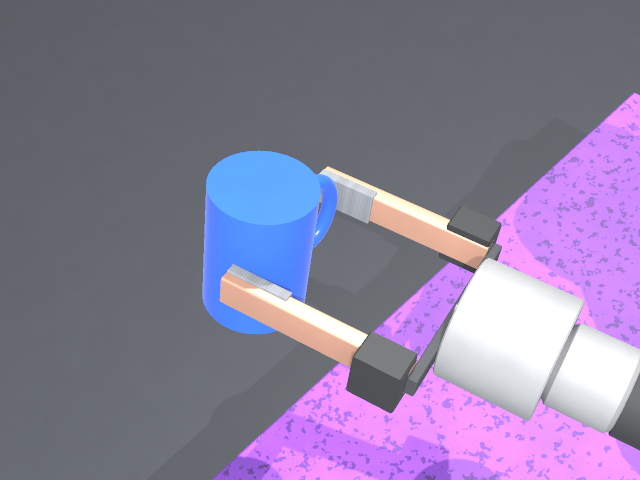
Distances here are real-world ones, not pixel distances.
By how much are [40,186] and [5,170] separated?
96 mm

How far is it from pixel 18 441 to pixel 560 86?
3.831 ft

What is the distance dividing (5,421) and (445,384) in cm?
102.0

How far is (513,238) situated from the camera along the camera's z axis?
29.34 inches

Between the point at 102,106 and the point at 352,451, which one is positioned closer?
the point at 352,451

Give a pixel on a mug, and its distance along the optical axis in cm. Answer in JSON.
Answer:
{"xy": [262, 226], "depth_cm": 49.8}

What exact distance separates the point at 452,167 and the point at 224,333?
0.518m

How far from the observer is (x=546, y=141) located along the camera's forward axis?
1.684 m

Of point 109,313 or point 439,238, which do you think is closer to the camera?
point 439,238

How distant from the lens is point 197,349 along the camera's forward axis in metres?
1.512

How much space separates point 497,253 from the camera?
0.560 m

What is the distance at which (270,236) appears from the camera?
0.503 metres

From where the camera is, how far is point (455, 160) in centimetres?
168.5

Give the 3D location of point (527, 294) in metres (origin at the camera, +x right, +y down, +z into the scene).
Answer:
(0.112, 0.029, 0.492)

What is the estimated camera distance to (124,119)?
186.3cm

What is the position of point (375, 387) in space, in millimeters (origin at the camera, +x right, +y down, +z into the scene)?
(29, 78, 482)

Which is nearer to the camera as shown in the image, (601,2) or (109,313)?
(109,313)

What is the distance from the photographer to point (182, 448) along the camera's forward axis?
1409 millimetres
